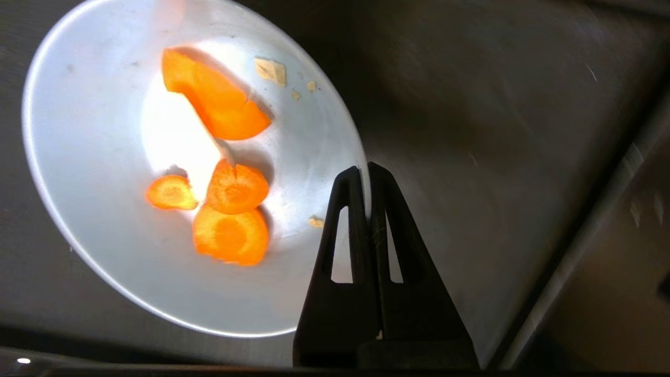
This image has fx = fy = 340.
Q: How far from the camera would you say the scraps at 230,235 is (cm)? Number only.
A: 15.9
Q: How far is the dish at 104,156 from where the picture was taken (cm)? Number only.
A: 14.4
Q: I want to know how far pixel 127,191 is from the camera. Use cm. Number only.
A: 15.2
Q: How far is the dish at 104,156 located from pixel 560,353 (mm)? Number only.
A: 264
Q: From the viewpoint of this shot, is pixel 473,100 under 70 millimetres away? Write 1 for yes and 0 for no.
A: 0
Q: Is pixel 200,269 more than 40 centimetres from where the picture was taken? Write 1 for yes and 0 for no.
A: 0
